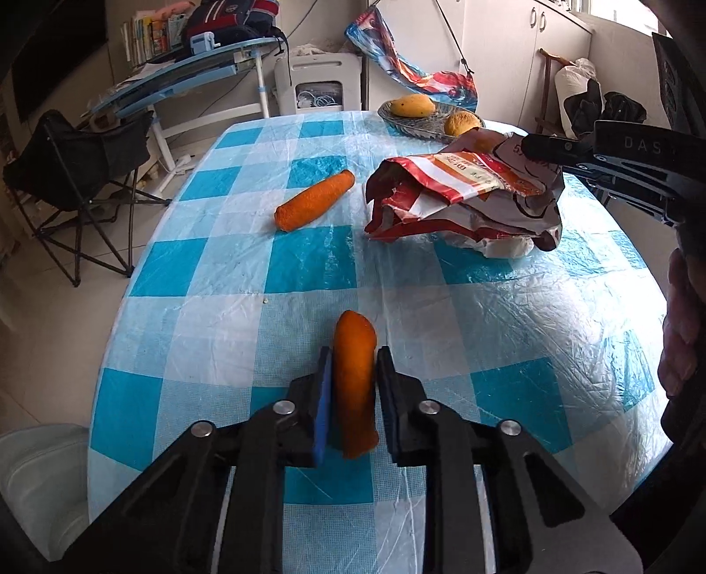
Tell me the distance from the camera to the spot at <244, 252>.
Seen from the camera, the spot at <244, 252> lies at a depth of 17.2 cm.

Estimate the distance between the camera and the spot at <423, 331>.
Looking through the camera, the spot at <423, 331> is about 13.7 cm away.

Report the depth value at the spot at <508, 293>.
The distance between the lens and the spot at <508, 293> is 15.0 cm.

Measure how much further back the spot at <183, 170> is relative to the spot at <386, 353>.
The range offset of the spot at <183, 170> beyond the spot at <386, 353> is 101.4 cm.

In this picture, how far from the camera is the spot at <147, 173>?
The spot at <147, 173> appears at a camera distance of 107.3 cm.

